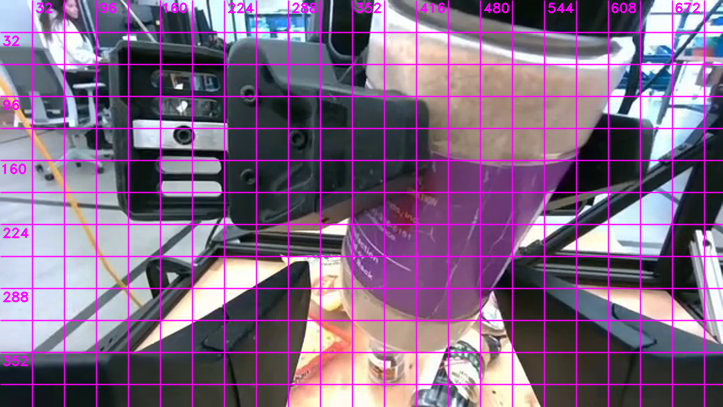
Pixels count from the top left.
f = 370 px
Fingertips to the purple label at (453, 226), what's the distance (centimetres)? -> The gap between the jaw tips and the purple label at (453, 226) is about 4.0 centimetres.
